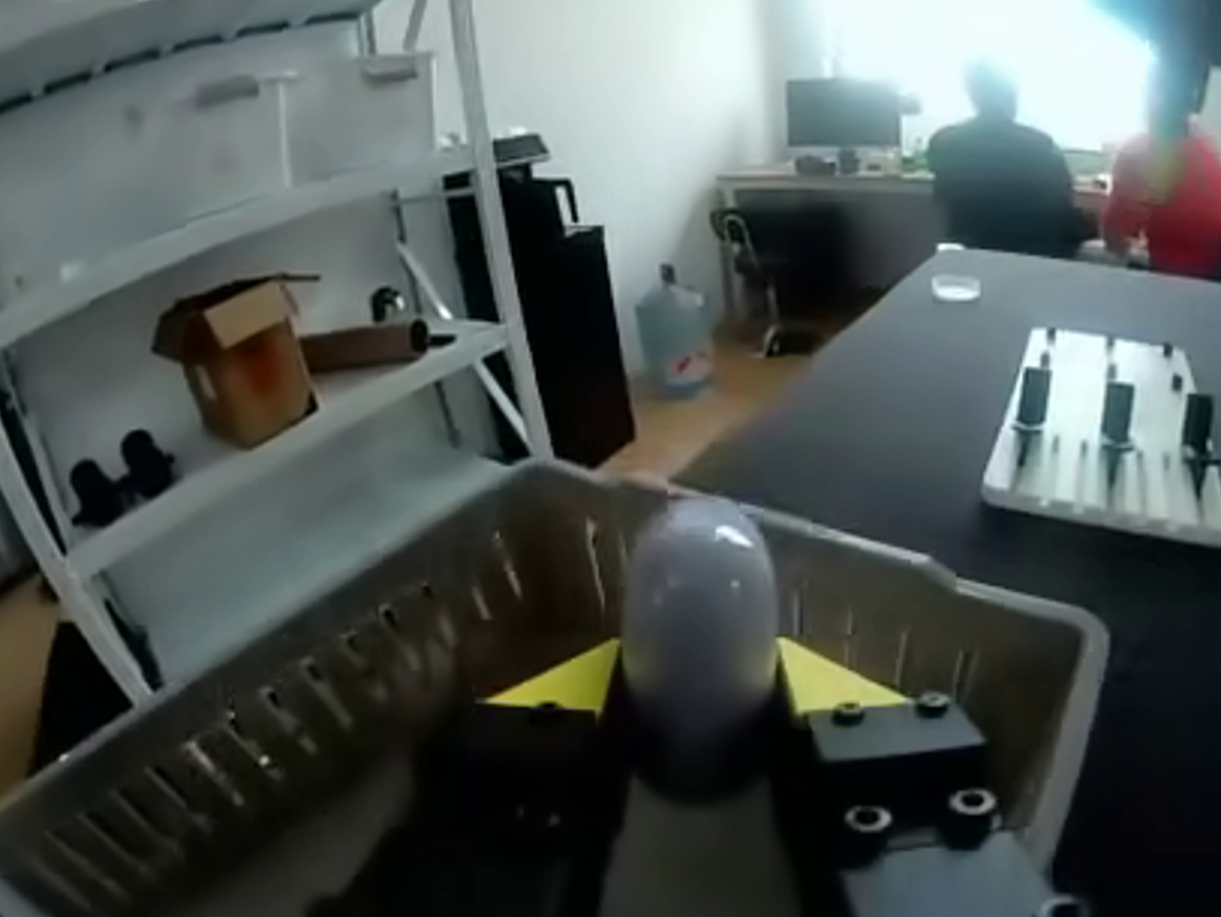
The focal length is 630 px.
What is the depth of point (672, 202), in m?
2.55
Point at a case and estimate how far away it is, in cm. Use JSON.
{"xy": [699, 620], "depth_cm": 9.1}
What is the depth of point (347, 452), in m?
1.62
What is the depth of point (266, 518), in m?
1.43
